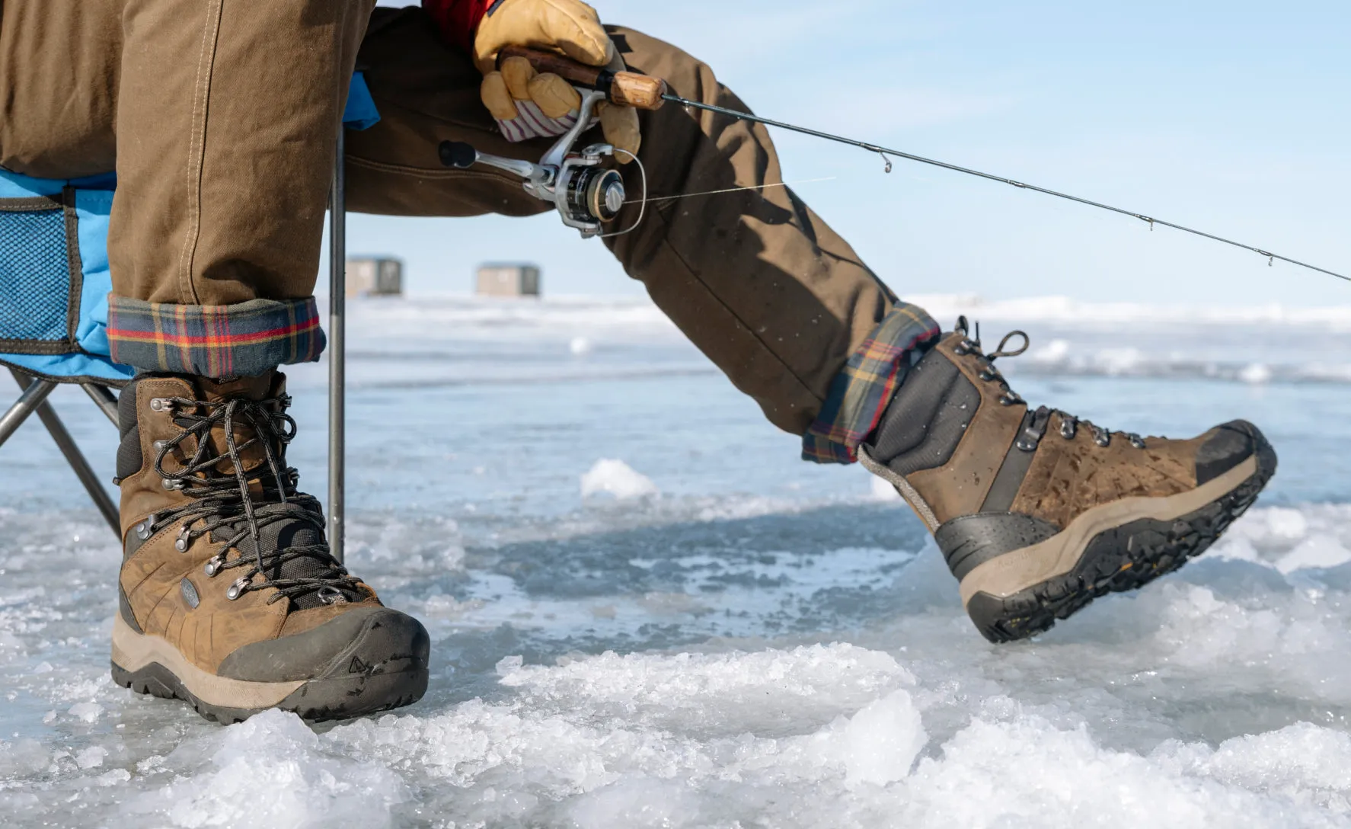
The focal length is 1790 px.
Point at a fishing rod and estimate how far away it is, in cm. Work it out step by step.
Position in the image: (650, 94)
Opposite edges: (448, 148), (1346, 276)
Span in the image = sqrt((1346 - 448)^2 + (276 - 148)^2) = 907 px
Physical span: about 81.4 cm
Distance = focal length * physical span / span in the image = 1790 * 81.4 / 907 = 160.6 cm
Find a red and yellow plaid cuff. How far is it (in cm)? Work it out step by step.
Position in the image: (214, 336)
Opposite edges: (108, 336), (322, 336)
Span in the image = 322 - 108 = 214 px
Physical span: about 16.4 cm
Distance = focal length * physical span / span in the image = 1790 * 16.4 / 214 = 137.2 cm
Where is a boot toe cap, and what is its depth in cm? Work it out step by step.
Position in the image: (335, 649)
Opposite edges: (219, 668), (427, 636)
Span in the image = sqrt((427 - 219)^2 + (668 - 636)^2) = 210 px
Physical span: about 15.6 cm
Distance = focal length * physical span / span in the image = 1790 * 15.6 / 210 = 133.0 cm
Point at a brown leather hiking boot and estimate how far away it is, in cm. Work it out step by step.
Position in the image: (1050, 488)
Opposite edges: (860, 448), (1224, 529)
Span in the image = sqrt((1224 - 860)^2 + (529 - 448)^2) = 373 px
Physical span: about 33.1 cm
Distance = focal length * physical span / span in the image = 1790 * 33.1 / 373 = 158.8 cm
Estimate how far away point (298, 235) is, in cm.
137.6
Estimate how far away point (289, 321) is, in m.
1.39
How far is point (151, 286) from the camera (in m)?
1.37
